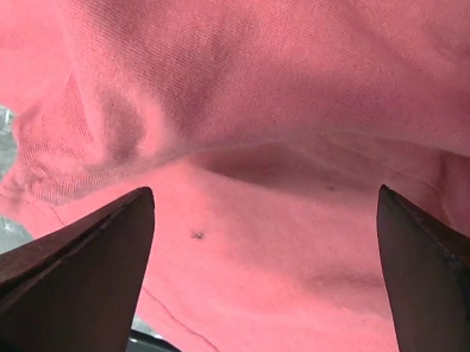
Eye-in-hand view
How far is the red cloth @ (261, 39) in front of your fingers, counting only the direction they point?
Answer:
0.015 m
